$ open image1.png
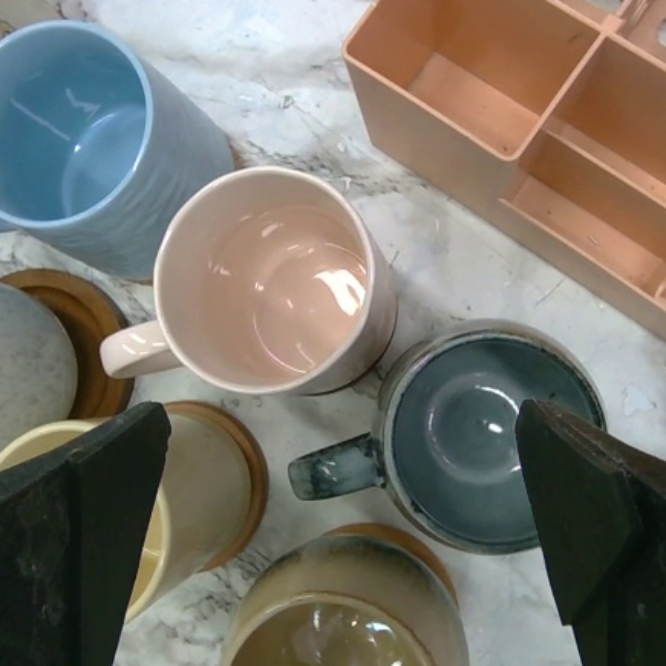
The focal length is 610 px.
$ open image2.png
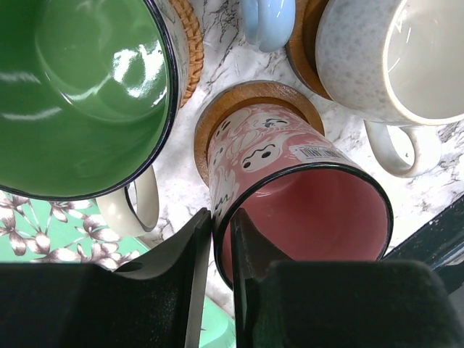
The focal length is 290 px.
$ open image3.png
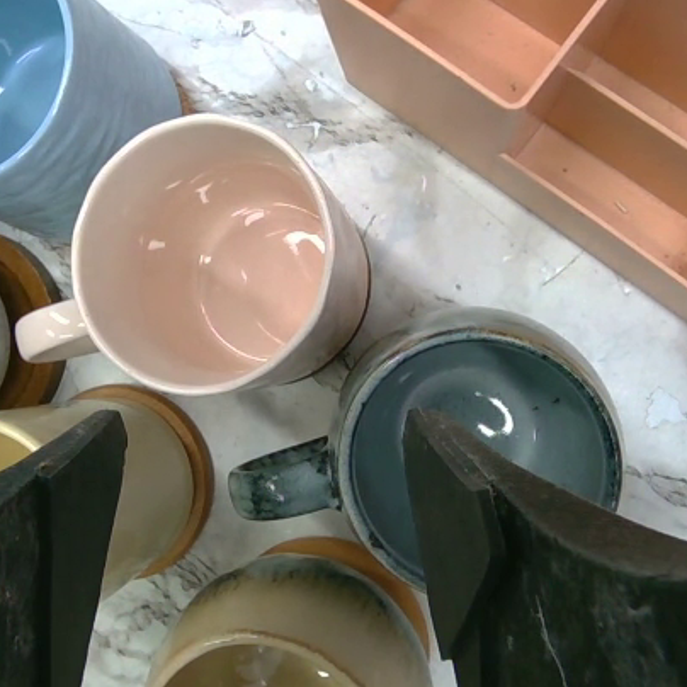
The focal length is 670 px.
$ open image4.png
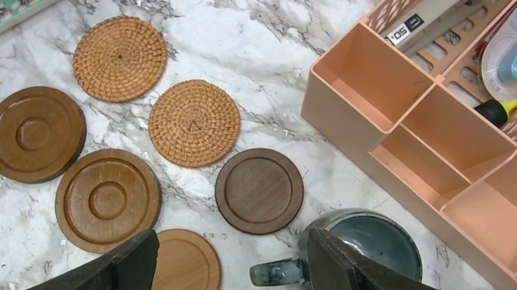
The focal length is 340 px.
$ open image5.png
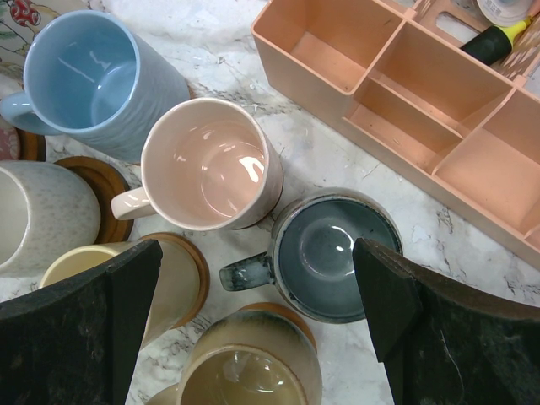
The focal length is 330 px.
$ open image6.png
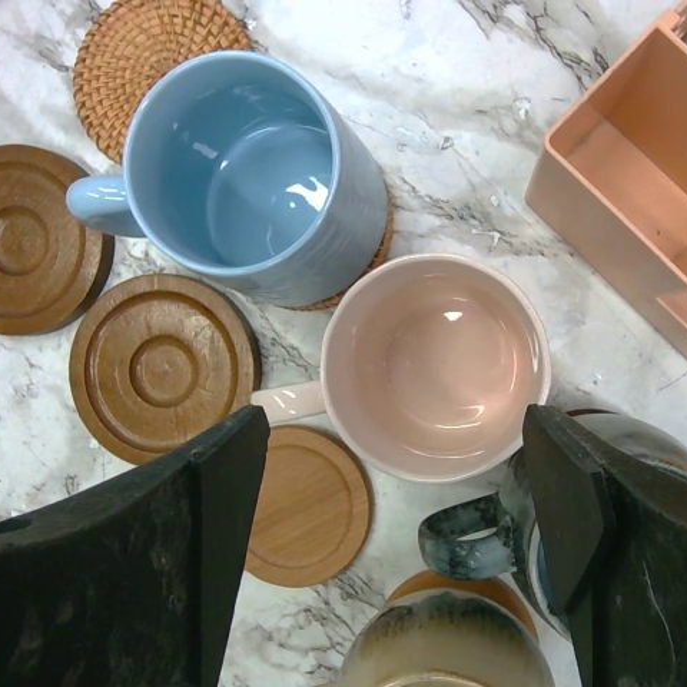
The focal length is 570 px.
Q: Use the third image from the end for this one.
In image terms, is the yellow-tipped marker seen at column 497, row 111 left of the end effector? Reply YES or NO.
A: NO.
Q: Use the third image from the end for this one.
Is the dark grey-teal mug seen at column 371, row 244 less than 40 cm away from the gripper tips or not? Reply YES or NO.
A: YES.
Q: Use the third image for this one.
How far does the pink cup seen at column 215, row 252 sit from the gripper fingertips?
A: The gap is 15.6 cm.
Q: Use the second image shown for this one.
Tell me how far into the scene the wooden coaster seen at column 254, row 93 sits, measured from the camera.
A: Looks like 21.3 cm.
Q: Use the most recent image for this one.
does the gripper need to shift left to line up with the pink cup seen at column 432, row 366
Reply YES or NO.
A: NO.
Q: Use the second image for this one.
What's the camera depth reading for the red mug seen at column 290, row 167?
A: About 11.4 cm from the camera.
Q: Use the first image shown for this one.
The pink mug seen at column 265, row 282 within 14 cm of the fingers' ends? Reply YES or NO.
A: NO.
